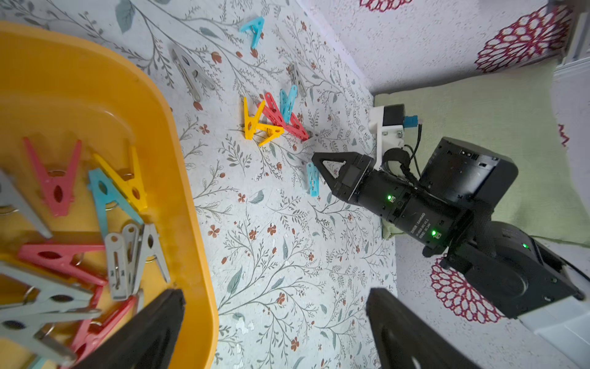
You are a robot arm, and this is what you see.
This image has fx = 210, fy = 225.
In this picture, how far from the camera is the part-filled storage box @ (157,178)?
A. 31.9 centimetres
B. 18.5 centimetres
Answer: B
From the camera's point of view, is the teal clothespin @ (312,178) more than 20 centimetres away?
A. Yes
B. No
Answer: A
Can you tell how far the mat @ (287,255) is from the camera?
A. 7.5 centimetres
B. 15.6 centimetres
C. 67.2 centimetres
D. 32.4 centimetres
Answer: D
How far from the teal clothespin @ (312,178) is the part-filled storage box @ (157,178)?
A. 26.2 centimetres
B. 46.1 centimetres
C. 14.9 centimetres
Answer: A
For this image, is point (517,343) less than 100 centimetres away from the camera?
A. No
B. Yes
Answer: B
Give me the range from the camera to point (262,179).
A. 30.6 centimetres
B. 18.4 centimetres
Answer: A
